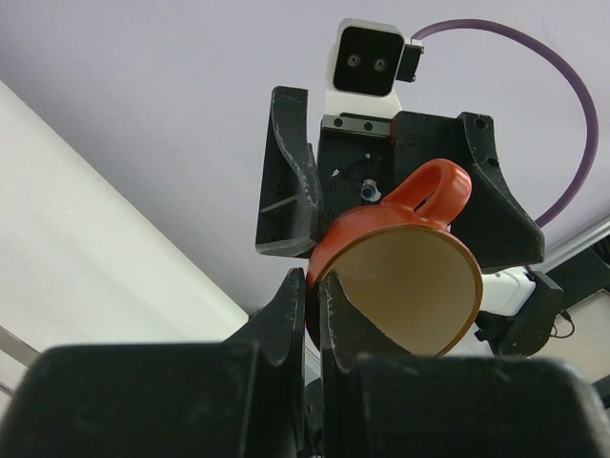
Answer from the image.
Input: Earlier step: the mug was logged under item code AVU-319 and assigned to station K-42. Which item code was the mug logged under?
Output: The mug was logged under item code AVU-319.
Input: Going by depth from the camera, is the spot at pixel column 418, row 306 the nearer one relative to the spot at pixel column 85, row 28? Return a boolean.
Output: True
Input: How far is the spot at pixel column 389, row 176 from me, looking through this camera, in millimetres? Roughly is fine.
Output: 241
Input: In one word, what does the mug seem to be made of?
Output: Ceramic
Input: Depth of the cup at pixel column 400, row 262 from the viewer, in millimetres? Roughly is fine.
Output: 137
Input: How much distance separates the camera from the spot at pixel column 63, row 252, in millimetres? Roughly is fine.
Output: 442
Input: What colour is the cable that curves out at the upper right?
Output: The curving cable is purple.
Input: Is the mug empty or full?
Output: The mug looks empty.
